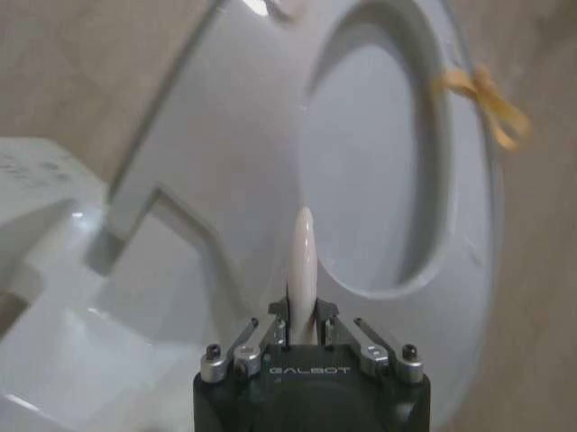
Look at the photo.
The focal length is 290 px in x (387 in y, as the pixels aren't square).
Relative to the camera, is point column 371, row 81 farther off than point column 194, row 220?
yep
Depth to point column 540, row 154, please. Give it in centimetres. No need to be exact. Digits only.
72
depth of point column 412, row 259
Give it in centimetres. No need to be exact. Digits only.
34
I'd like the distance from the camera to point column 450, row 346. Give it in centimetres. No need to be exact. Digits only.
32
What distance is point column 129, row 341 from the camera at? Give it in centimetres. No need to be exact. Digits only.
23
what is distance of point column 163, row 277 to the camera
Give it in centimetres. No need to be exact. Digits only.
24
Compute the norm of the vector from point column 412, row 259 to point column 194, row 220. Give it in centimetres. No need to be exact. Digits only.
24
